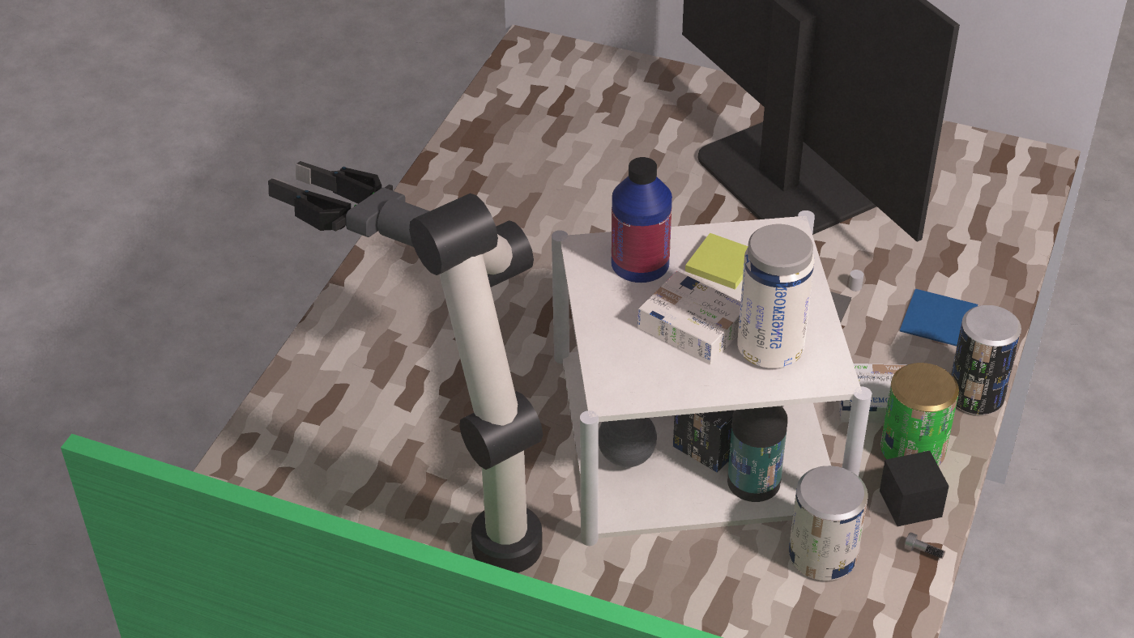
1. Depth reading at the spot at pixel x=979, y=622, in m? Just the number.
2.7
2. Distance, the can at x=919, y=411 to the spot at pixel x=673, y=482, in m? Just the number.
0.3
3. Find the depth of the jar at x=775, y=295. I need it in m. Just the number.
1.8
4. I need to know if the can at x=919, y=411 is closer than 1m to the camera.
No.
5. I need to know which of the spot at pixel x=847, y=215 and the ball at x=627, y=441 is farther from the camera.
spot at pixel x=847, y=215
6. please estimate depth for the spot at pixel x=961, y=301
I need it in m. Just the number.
2.2
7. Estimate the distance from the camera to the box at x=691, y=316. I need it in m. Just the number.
1.8
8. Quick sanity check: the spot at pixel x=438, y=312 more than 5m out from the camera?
No.
